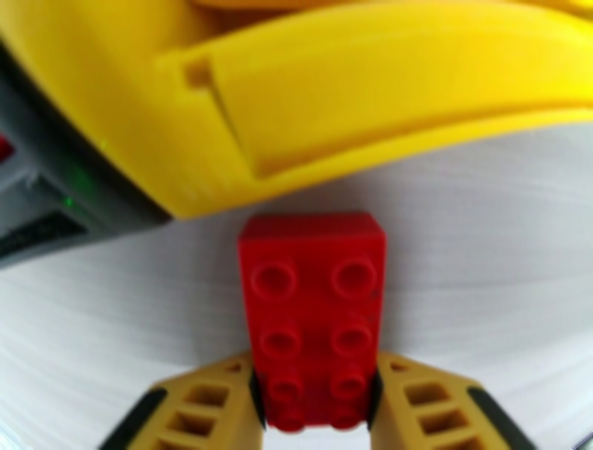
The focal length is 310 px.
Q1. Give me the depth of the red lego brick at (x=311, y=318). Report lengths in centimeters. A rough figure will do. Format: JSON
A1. {"value_cm": 7}

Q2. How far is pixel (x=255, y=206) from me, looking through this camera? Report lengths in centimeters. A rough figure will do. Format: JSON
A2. {"value_cm": 8}

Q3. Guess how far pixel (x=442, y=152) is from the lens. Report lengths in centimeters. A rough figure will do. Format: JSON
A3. {"value_cm": 8}

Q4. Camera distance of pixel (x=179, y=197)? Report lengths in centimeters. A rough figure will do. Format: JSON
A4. {"value_cm": 4}

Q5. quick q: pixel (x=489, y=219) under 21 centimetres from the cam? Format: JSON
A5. {"value": true}

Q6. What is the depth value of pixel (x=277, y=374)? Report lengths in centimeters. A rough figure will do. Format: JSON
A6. {"value_cm": 7}

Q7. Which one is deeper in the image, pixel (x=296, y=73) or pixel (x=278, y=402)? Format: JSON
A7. {"value": "pixel (x=278, y=402)"}

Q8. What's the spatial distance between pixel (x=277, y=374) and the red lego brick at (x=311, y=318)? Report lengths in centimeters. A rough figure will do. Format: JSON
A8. {"value_cm": 2}

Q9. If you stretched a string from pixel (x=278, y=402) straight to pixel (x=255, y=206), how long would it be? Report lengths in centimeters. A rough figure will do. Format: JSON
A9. {"value_cm": 5}

